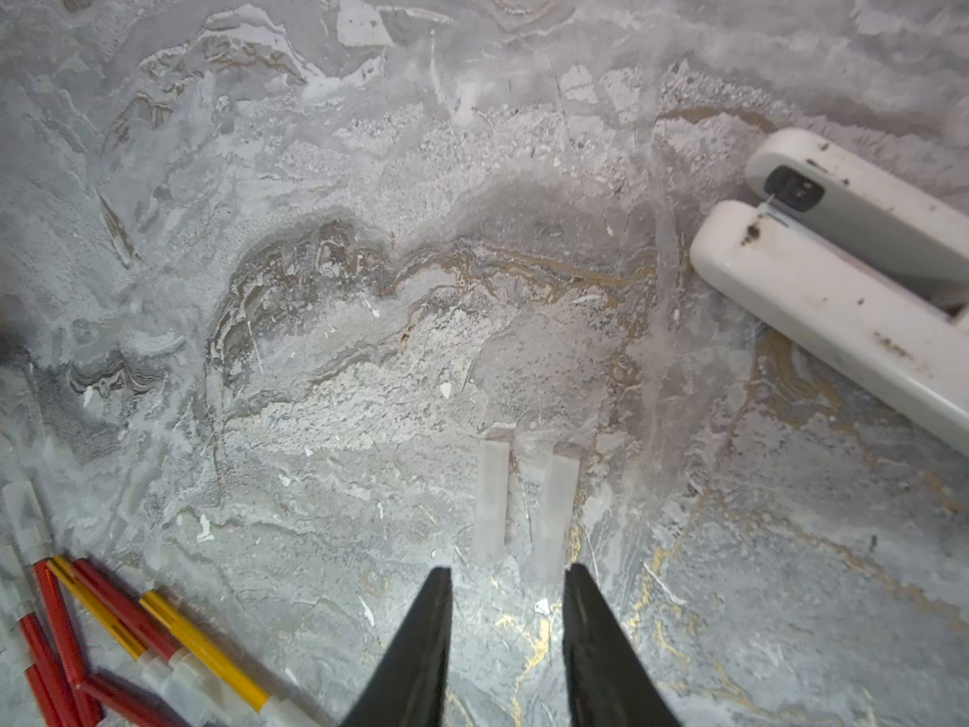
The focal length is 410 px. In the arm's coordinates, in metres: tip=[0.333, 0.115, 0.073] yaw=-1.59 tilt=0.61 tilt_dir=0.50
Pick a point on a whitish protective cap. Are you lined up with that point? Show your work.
Whitish protective cap: at (32, 534)
Going straight down, the gripper lands at: (568, 510)
Error right in the image ≈ -0.335 m
Error up in the image ≈ -0.046 m
Image right, in the arm's axes = (cos(yaw), sin(yaw)) = (cos(-1.59), sin(-1.59)) = (-0.019, -1.000)
Image up, in the arm's axes = (-sin(yaw), cos(yaw)) = (1.000, -0.019)
Move = error right * image right + error up * image up = -0.335 * (-0.019, -1.000) + (-0.046) * (1.000, -0.019) = (-0.040, 0.336) m
Goal = tip + move = (0.333, 0.115) + (-0.040, 0.336) = (0.293, 0.451) m
Distance to move = sqrt((-0.040)^2 + 0.336^2) = 0.338 m
Lined up (within 0.02 m)? 0.338 >= 0.02, so no
